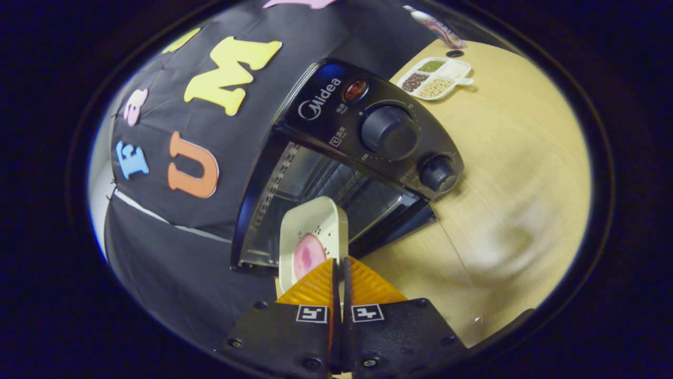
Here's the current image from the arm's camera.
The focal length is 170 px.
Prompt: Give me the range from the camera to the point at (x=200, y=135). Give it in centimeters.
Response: 42.2

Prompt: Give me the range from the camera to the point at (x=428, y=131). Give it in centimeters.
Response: 9.9

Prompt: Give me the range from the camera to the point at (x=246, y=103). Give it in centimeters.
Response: 40.8

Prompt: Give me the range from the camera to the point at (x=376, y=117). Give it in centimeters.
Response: 8.1

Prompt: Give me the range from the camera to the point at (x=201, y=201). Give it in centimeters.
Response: 59.8

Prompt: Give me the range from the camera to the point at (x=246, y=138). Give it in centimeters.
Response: 49.4

